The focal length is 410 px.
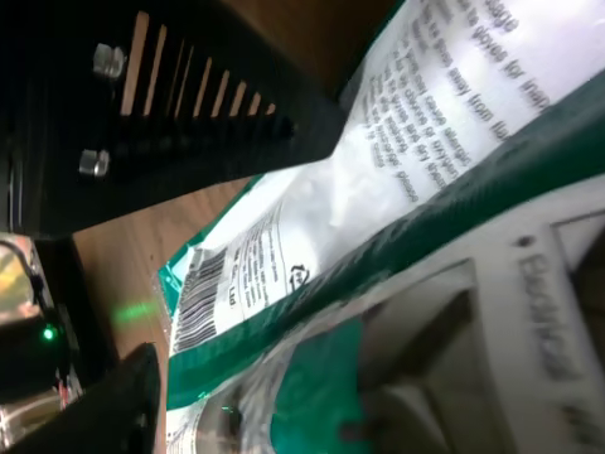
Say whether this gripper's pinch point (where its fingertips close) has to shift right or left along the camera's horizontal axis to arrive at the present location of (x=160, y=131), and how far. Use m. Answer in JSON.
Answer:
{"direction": "left", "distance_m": 0.022}

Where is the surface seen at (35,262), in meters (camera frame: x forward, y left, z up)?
(0.355, 0.246, -0.033)

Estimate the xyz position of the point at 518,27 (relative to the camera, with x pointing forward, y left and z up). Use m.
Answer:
(0.081, -0.041, 0.038)

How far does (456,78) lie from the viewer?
89 mm

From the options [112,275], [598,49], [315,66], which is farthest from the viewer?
[112,275]

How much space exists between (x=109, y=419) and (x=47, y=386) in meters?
0.318

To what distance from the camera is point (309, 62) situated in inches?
4.87

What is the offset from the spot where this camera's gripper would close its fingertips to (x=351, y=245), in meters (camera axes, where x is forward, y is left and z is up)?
(0.019, -0.022, 0.029)

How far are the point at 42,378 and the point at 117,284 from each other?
0.116m

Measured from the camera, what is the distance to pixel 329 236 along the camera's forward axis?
0.121m

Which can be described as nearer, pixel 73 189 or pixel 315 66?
pixel 73 189

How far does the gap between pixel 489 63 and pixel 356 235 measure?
0.164 feet

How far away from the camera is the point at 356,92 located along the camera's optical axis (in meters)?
0.109

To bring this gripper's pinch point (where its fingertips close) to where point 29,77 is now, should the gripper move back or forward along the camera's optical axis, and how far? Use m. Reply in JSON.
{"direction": "back", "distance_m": 0.029}

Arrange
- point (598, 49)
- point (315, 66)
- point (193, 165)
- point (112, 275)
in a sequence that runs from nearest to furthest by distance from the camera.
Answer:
point (598, 49), point (193, 165), point (315, 66), point (112, 275)

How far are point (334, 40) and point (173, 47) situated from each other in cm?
5.4

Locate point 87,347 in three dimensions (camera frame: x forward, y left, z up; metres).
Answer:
(0.318, 0.175, -0.098)

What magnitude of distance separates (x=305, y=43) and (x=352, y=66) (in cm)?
2.0

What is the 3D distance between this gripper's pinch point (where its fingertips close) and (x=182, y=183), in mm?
49

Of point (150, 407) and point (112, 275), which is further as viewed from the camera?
point (112, 275)

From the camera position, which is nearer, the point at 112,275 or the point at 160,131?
the point at 160,131

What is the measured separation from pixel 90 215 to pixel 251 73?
48 millimetres

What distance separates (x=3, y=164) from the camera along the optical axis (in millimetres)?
73

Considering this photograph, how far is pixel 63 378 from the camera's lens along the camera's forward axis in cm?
31.6

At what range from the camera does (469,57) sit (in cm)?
8.7

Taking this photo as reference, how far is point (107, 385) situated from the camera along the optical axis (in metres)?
0.071

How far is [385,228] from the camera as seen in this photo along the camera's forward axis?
0.343ft
